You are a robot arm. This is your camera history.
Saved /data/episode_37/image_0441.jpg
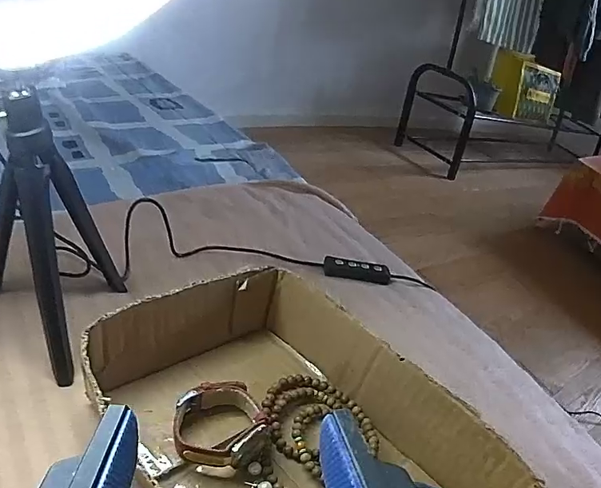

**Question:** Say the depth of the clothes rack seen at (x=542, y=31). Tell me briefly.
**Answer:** Looks like 205.4 centimetres.

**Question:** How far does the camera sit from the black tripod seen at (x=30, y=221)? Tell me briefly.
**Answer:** Its depth is about 29.1 centimetres.

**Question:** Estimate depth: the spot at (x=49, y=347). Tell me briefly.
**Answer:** Close to 31.0 centimetres.

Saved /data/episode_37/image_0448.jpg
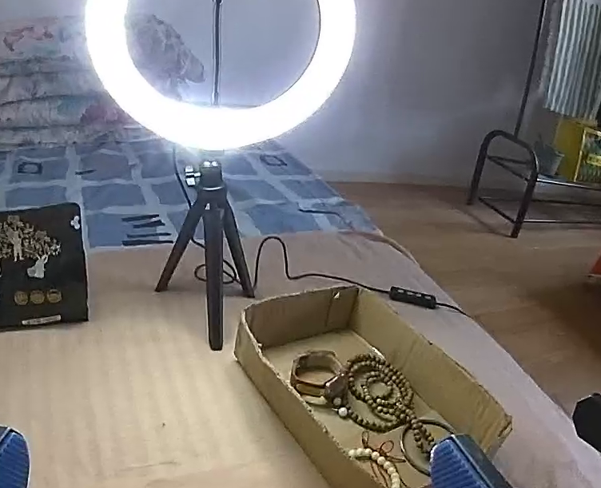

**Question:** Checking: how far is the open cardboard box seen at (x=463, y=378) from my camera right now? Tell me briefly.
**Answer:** The depth is 46.6 centimetres.

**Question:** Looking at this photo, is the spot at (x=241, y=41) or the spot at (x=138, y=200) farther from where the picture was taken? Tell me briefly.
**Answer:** The spot at (x=241, y=41) lies farther out.

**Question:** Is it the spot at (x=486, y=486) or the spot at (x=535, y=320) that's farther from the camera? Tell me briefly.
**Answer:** The spot at (x=535, y=320) is the farther one.

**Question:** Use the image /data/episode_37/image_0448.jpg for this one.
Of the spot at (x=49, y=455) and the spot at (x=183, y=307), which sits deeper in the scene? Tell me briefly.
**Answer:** The spot at (x=183, y=307) is further away.

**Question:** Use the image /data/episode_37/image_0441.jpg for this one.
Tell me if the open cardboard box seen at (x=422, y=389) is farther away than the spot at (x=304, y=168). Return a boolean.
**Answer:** False

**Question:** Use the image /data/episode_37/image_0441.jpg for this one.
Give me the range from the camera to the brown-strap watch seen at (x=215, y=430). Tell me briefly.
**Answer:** About 29.5 centimetres.

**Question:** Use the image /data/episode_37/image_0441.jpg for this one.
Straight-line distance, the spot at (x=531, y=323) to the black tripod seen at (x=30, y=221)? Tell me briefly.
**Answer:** Roughly 111.7 centimetres in a straight line.

